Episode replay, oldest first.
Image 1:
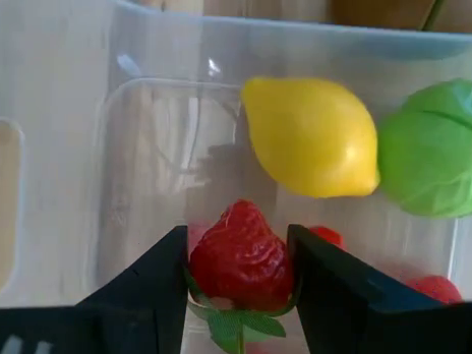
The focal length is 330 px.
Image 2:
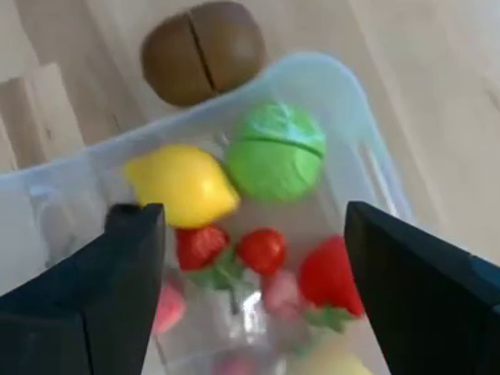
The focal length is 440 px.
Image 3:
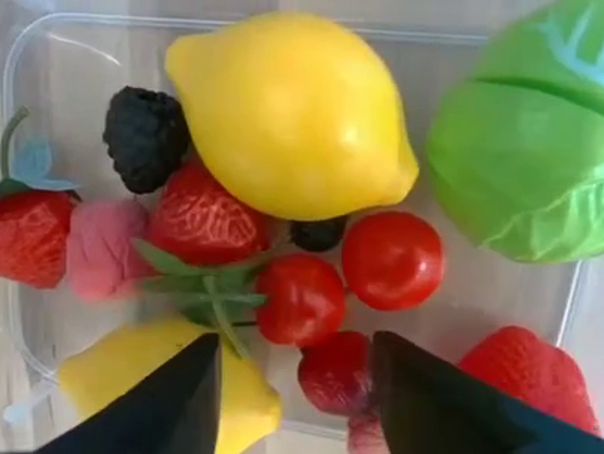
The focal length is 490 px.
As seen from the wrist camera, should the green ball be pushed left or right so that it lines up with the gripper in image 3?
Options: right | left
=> left
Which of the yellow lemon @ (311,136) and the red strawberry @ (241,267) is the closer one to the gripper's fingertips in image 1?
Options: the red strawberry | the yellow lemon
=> the red strawberry
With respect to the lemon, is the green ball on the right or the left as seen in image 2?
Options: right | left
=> right
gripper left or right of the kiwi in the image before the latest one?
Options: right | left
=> right
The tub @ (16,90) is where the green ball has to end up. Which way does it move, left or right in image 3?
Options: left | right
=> left
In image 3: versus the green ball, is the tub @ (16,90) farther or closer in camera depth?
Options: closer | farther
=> farther
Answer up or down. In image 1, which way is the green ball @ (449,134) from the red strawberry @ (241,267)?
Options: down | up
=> up
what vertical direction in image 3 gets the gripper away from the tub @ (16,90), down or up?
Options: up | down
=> down
